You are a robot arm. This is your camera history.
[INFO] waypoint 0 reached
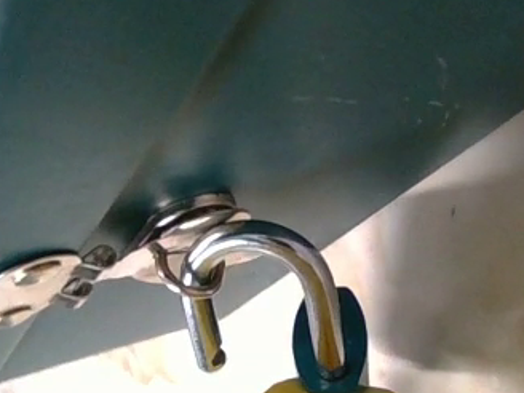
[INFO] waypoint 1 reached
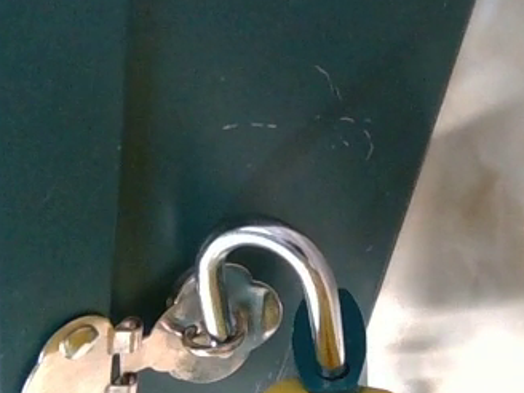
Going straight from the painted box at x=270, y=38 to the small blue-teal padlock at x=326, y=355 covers 4.4 cm.
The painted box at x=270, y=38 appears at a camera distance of 7.3 cm.
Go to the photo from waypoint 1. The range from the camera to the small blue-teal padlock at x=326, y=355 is 8.8 cm.
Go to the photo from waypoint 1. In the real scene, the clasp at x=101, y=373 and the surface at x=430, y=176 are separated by 6.5 cm, point to point.
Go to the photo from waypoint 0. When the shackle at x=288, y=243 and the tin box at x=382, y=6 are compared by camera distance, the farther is the shackle.
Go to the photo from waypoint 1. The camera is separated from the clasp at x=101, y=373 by 8.3 cm.
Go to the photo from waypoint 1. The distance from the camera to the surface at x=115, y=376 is 8.5 cm.
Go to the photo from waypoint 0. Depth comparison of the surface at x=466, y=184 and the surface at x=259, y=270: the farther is the surface at x=259, y=270.
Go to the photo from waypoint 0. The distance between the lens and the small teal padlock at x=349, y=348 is 9.6 cm.
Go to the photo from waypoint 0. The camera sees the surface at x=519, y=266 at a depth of 9.3 cm.
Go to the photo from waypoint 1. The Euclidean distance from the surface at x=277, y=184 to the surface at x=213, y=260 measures 1.4 cm.
